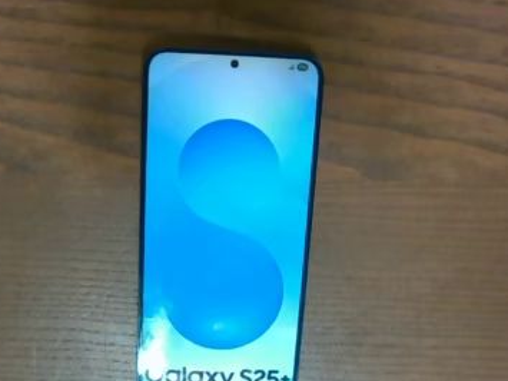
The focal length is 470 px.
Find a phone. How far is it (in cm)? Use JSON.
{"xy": [231, 100], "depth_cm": 19.3}
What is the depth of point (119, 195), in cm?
20.7
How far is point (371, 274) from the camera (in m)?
0.218
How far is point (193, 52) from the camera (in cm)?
19.0
